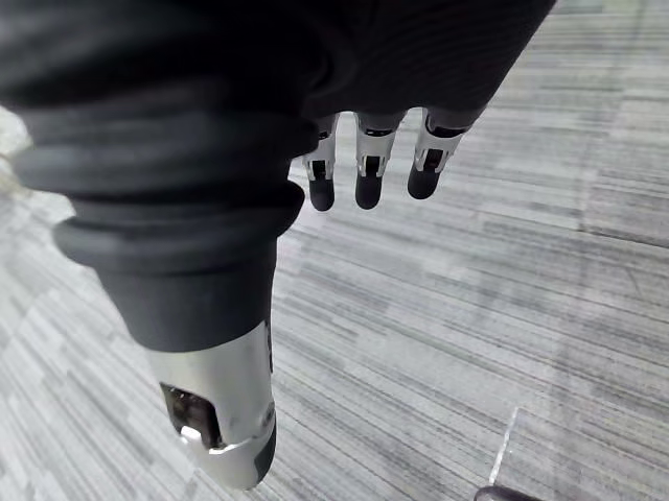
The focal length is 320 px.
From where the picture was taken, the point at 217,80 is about 0.042m away.
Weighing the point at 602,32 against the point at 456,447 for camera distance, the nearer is the point at 456,447.
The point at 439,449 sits 0.481m from the camera.
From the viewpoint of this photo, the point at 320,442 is 0.550m away.
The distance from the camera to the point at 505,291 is 0.538m.
